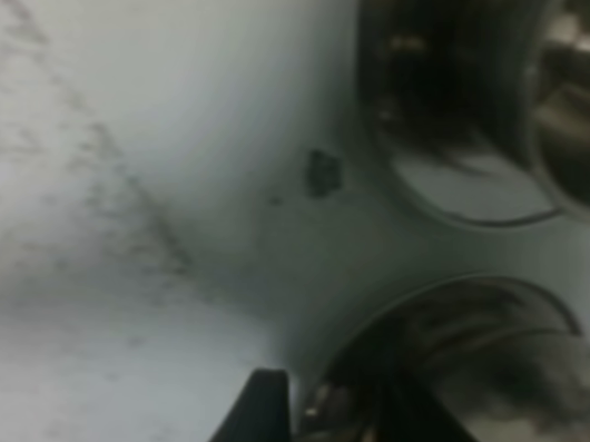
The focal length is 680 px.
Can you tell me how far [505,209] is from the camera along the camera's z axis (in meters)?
0.165

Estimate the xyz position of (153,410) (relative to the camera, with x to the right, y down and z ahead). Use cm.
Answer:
(-3.3, 4.4, 15.8)

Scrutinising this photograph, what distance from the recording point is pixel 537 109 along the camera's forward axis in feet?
0.517

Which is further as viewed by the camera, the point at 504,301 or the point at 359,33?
the point at 504,301

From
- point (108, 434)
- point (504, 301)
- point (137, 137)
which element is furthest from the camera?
point (504, 301)

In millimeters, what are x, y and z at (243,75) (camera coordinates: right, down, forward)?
(-10, -29, 135)

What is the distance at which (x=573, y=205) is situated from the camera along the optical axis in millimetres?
125

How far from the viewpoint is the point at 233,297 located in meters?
0.154

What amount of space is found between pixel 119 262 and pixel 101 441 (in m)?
0.045

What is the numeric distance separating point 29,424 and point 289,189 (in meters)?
0.076

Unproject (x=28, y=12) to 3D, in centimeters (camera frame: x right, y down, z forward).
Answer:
(-4.5, -3.5, 11.7)

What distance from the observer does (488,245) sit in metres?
0.175

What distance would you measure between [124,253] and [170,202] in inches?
0.56

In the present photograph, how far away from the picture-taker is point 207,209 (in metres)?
0.143

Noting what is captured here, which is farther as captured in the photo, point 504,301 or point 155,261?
point 504,301

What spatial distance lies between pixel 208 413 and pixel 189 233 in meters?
0.048

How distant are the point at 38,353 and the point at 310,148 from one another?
0.071m

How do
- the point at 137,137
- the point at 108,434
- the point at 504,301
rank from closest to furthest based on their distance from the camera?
the point at 137,137 < the point at 108,434 < the point at 504,301

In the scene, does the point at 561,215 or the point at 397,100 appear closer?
the point at 397,100

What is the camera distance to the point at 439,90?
5.91 inches

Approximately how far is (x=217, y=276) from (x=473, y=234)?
0.067 meters

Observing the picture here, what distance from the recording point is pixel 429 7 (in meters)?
0.143

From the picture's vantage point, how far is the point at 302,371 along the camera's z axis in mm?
169
